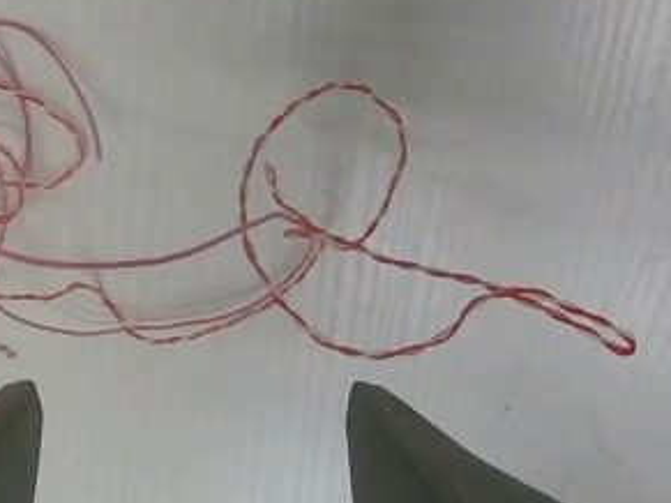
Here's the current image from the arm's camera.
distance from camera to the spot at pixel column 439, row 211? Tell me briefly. The camera is 243 millimetres from the spot at pixel column 439, row 211.
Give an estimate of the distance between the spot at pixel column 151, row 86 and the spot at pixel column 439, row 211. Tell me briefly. Estimated: 84 millimetres.
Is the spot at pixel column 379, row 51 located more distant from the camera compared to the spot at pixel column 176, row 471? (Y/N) N.
